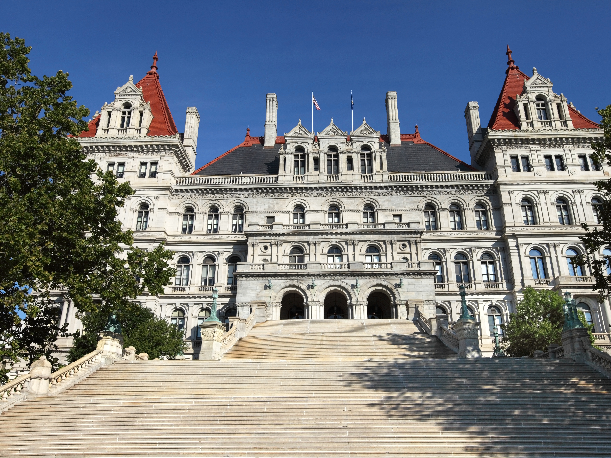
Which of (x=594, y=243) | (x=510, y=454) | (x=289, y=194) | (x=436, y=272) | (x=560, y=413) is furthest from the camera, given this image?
(x=289, y=194)

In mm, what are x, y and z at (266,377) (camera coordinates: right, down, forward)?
(-1426, 5489, 18662)

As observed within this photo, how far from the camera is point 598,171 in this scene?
40.3 meters

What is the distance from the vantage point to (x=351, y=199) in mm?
41433

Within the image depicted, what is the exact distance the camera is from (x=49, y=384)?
18082 millimetres

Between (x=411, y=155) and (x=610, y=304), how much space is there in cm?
2025

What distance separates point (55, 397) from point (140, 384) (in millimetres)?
2838

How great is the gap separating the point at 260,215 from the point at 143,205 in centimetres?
944

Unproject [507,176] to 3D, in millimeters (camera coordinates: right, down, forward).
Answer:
(16524, -4262, 40638)

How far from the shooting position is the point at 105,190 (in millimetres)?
21265

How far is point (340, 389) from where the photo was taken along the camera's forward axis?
682 inches

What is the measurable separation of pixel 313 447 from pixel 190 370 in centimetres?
842

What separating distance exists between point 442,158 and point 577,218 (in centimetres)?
1275

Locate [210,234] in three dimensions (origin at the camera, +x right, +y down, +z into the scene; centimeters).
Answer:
(-764, 46, 4097)

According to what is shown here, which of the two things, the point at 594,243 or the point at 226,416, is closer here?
the point at 226,416

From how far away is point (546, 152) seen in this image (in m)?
41.0

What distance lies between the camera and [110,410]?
1553cm

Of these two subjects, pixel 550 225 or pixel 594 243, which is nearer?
pixel 594 243

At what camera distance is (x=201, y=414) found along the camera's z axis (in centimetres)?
1509

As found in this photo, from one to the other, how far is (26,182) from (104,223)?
10.6ft

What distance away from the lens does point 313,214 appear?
41.2 meters

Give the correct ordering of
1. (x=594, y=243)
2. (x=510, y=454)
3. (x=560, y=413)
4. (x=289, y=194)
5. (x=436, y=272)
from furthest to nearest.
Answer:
(x=289, y=194), (x=436, y=272), (x=594, y=243), (x=560, y=413), (x=510, y=454)

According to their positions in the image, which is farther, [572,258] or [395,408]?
[572,258]
